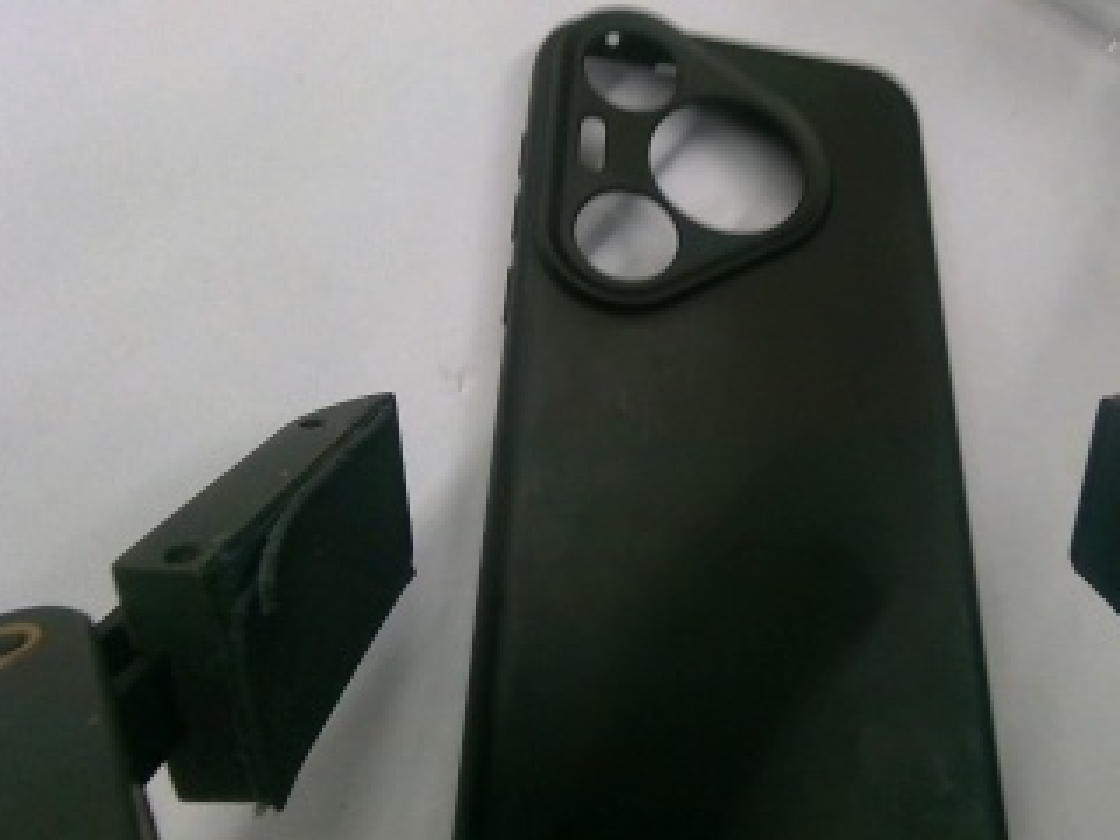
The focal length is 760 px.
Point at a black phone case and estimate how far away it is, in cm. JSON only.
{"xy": [729, 670], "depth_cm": 10.8}
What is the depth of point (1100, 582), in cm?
9.2
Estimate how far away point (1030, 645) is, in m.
0.129
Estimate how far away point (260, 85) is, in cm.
13.8
